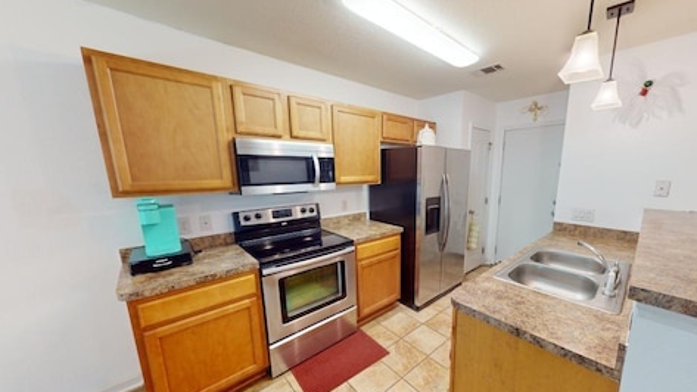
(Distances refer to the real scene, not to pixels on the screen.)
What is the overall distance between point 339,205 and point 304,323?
1.22 meters

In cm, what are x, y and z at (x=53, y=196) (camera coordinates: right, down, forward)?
(-159, 3, 186)

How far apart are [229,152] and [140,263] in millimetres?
807

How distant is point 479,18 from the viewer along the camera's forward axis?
5.18 feet

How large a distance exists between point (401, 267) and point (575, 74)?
2118 mm

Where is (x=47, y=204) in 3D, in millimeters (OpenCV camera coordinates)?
(-1613, 71, 1856)

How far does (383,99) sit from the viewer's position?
3101 millimetres

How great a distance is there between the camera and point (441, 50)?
1857mm

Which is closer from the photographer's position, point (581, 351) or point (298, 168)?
point (581, 351)

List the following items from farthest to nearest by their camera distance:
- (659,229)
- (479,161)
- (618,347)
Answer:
(479,161)
(659,229)
(618,347)

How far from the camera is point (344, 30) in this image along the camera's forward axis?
189cm

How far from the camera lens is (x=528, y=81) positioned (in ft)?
8.15

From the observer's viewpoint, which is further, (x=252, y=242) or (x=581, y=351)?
(x=252, y=242)

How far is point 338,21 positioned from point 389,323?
7.96 feet

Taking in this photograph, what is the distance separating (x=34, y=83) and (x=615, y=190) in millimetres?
3802

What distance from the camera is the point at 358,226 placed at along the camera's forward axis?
2.76 meters

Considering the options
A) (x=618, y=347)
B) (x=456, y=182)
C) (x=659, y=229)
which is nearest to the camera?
(x=618, y=347)

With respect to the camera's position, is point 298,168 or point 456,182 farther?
point 456,182

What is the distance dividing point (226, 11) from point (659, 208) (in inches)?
127

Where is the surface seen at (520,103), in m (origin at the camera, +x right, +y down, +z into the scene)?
(2.21, -1.14, 3.01)

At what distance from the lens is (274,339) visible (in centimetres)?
192

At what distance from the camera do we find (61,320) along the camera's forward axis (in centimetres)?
190

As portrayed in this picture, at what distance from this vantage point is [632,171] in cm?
165
